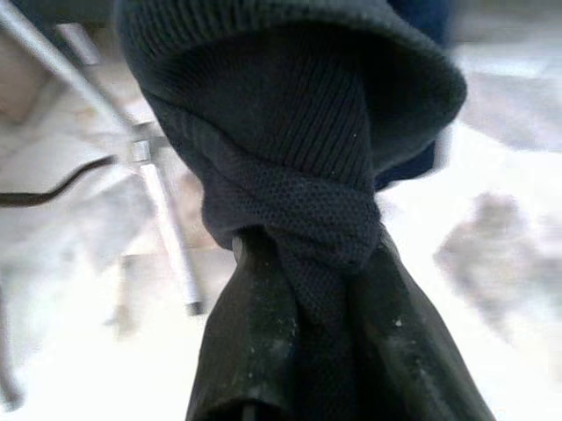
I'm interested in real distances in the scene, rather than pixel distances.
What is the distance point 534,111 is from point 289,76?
117.2 cm

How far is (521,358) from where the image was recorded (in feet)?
2.313

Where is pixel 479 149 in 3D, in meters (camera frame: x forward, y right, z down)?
(0.935, 0.513, -0.163)

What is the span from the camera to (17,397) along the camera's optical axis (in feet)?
2.441

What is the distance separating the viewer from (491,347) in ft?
2.354

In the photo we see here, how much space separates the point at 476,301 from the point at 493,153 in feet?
1.326

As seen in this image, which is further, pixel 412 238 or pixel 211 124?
pixel 412 238

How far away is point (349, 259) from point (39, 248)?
41.06 inches

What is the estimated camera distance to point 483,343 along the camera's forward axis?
0.722 metres

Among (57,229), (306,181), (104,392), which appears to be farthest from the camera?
(57,229)

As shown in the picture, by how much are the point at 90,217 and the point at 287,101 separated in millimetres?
996

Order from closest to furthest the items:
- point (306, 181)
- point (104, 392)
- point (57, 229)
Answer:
1. point (306, 181)
2. point (104, 392)
3. point (57, 229)

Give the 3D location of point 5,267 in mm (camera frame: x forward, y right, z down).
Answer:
(874, -691, 139)

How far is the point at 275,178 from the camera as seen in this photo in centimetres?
6.1

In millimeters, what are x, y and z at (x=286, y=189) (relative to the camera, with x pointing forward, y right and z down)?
(60, 0, -4)

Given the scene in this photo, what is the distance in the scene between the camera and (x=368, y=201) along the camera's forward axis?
62 millimetres

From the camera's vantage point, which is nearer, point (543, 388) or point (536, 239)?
point (543, 388)

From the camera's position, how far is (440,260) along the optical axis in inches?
31.84

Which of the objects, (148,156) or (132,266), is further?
(132,266)

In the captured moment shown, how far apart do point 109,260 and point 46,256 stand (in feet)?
0.542

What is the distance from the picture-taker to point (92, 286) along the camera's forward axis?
83.7cm

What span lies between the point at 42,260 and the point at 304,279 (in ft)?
3.349

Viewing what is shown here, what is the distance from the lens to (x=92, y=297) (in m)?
0.824
